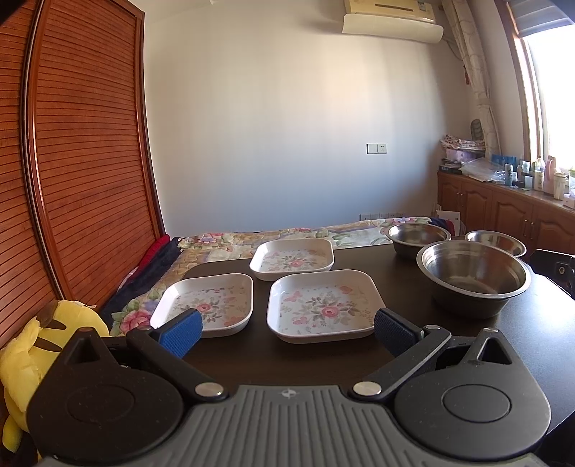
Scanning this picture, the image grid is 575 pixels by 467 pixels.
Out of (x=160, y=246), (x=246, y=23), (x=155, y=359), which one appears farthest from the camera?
(x=246, y=23)

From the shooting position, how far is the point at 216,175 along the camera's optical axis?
82.89 inches

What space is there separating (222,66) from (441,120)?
193.4 cm

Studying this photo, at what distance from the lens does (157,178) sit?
2098 millimetres

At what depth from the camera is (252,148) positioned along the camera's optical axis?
2035 millimetres

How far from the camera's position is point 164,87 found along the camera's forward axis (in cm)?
181.6

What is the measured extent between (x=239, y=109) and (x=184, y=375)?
222.0 centimetres

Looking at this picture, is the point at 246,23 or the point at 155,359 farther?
the point at 246,23

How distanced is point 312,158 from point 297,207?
421mm

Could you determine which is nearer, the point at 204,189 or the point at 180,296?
the point at 180,296

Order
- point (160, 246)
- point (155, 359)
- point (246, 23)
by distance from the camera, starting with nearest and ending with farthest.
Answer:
point (155, 359) < point (160, 246) < point (246, 23)

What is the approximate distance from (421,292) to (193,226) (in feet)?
7.15

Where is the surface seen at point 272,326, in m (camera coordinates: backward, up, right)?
(-0.320, -0.095, -0.022)

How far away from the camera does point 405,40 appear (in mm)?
1654

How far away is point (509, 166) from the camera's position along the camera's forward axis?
122.5cm

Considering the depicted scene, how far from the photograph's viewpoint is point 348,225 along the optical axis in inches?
59.35

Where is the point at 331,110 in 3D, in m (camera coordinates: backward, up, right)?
(-1.925, 1.117, 0.328)

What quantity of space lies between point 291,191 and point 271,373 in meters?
1.99

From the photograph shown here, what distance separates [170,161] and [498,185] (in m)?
2.52

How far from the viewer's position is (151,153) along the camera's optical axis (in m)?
2.02

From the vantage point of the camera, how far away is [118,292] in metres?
0.82

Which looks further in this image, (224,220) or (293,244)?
(224,220)

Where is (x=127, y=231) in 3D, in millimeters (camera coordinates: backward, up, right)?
(-989, 75, -694)
